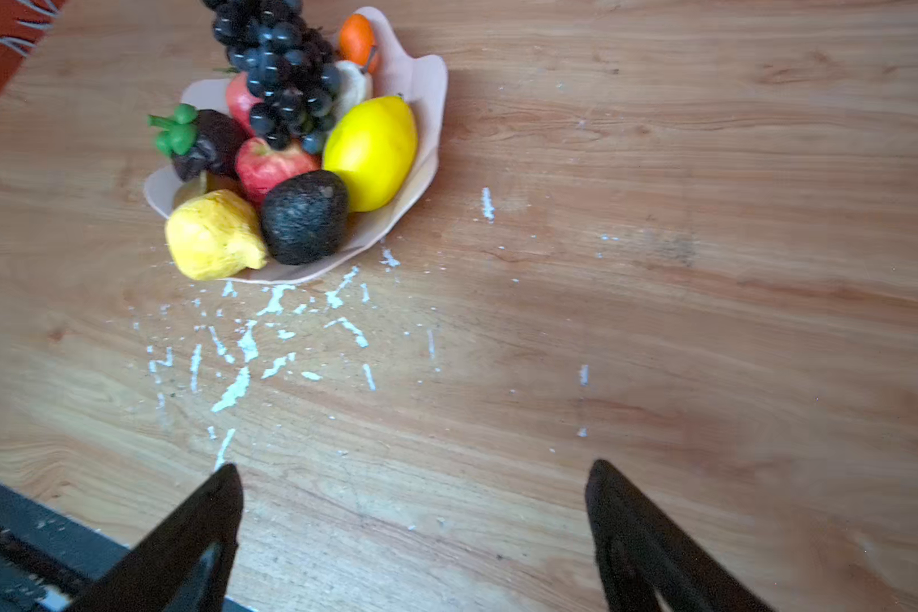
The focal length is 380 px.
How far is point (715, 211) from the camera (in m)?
0.27
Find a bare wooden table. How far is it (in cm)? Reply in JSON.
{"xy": [709, 229], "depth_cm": 26.7}
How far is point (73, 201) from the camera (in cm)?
43.2
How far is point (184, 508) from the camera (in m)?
0.08
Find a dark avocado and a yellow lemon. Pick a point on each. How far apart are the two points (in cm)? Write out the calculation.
Dark avocado: pixel (305, 216), depth ≈ 24.1 cm
Yellow lemon: pixel (373, 151), depth ≈ 27.1 cm
Offset across the image ≈ 6.1 cm
Depth offset = 27.1 - 24.1 = 3.0 cm
Distance = √(offset across the image² + depth offset²) = √(6.1² + 3.0²) = 6.8 cm
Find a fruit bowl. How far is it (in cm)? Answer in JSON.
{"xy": [431, 87], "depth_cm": 29.5}
